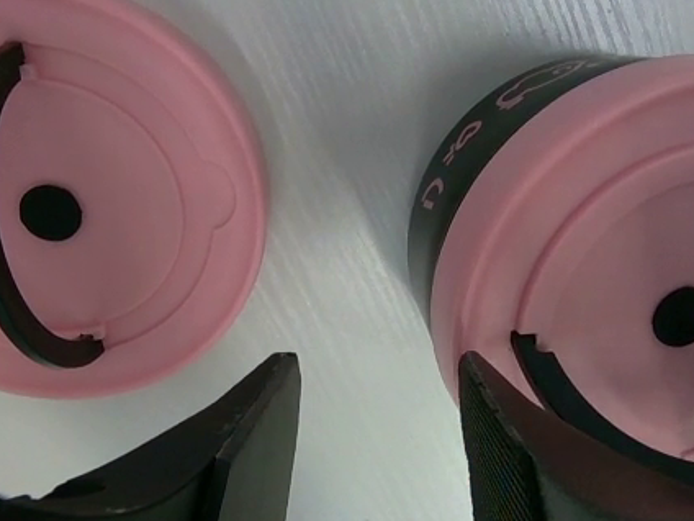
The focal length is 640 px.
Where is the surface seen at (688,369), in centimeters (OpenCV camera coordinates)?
(8.9, 2.8, 16.2)

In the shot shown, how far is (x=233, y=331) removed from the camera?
0.222 metres

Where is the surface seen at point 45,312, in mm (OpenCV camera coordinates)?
(-91, 16, 194)

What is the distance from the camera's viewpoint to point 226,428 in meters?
0.098

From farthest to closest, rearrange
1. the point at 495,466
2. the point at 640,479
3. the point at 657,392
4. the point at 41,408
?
the point at 41,408 → the point at 657,392 → the point at 495,466 → the point at 640,479

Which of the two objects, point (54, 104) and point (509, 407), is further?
point (54, 104)

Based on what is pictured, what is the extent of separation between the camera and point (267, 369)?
13.2cm

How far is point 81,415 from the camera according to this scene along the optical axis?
228mm

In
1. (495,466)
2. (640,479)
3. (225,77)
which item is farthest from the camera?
(225,77)

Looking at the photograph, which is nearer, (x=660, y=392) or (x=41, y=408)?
(x=660, y=392)

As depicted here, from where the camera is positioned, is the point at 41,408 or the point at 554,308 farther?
the point at 41,408

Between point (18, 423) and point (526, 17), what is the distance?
0.714 feet

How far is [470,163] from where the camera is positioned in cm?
17.3

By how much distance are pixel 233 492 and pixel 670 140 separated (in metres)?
0.115

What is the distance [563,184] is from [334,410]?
136 mm

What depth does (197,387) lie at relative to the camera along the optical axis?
0.751ft

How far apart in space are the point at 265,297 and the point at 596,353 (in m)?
0.110

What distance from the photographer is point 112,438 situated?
233mm

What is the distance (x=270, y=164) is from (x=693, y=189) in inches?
4.72

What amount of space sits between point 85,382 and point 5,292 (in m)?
0.061

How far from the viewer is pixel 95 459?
0.235m

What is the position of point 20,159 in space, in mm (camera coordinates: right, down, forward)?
(-89, -27, 178)

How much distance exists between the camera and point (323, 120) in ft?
0.655
